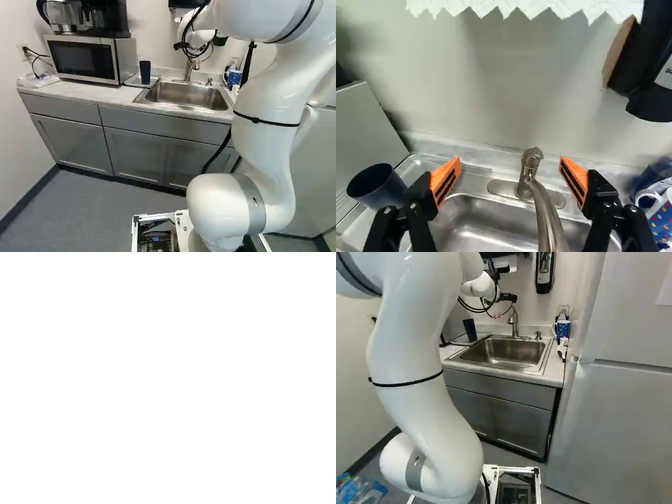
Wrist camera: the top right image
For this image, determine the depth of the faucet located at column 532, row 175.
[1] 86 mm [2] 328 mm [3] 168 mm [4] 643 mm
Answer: [2] 328 mm
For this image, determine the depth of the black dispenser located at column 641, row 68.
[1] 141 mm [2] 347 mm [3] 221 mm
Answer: [3] 221 mm
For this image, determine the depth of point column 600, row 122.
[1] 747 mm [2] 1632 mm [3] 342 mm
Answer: [3] 342 mm
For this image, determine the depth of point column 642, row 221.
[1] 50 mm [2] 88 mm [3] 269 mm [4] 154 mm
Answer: [2] 88 mm
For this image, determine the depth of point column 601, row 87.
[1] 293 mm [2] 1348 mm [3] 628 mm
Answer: [1] 293 mm
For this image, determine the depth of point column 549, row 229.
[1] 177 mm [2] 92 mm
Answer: [1] 177 mm
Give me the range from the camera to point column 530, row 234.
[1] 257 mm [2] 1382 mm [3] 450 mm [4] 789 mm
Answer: [3] 450 mm
